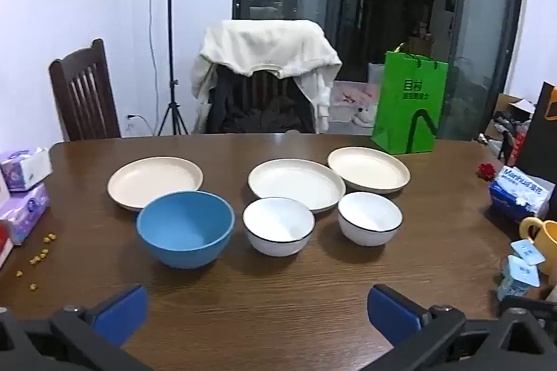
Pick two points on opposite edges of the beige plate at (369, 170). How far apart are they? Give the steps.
Real size ≈ 20.3 cm
Opposite edges: (327, 161), (410, 178)
Apparent size = sqrt((410 - 327)^2 + (178 - 161)^2) = 85 px
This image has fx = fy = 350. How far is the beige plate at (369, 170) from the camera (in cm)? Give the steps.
Depth = focal length * real size / apparent size = 350 * 20.3 / 85 = 83.6 cm
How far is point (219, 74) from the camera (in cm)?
148.9
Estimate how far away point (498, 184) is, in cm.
65.3
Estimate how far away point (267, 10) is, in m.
2.018
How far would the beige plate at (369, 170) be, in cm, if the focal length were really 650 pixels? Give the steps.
Depth = focal length * real size / apparent size = 650 * 20.3 / 85 = 155.2 cm
